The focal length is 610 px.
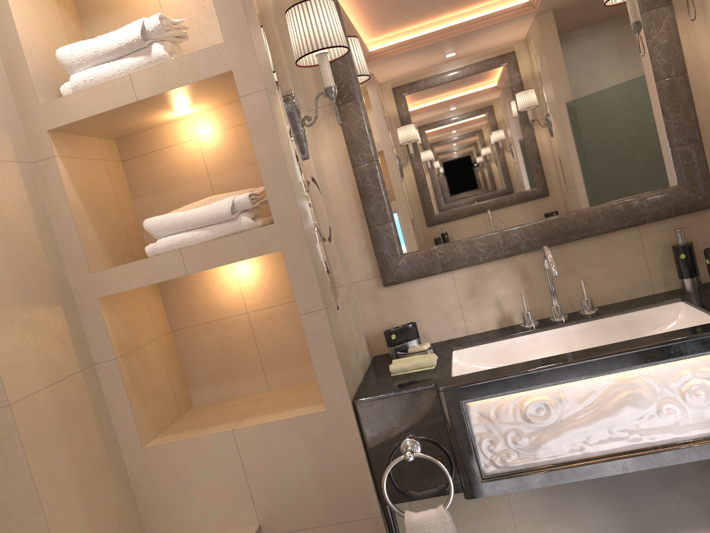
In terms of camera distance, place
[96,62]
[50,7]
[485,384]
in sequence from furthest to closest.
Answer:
1. [50,7]
2. [96,62]
3. [485,384]

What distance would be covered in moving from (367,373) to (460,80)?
1038 millimetres

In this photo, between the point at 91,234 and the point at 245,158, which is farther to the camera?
the point at 245,158

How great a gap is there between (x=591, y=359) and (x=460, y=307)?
25.1 inches

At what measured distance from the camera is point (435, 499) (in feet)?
7.29

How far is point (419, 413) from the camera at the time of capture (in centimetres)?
176

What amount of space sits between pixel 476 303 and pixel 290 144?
87 cm

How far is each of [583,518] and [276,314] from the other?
1.29 metres

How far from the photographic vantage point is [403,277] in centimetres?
219

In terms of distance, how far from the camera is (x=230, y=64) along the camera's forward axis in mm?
1725

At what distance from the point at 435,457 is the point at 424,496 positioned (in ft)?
0.41

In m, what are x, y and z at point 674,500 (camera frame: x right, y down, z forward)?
(1.08, 0.79, 2.08)

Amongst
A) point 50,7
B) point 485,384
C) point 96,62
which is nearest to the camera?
point 485,384

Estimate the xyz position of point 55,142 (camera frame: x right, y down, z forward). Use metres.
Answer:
(-0.91, -0.37, 1.86)

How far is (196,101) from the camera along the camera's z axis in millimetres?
1967

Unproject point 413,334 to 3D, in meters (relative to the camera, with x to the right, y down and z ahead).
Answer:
(0.20, 0.24, 2.15)

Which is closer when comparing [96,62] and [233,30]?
[233,30]

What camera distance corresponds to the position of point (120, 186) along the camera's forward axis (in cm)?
217

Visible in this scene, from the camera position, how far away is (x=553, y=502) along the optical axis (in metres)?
2.15

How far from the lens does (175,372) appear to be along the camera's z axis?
2222mm

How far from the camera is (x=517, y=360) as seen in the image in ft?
6.71

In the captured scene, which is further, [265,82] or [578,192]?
[578,192]

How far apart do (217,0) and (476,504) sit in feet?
6.08
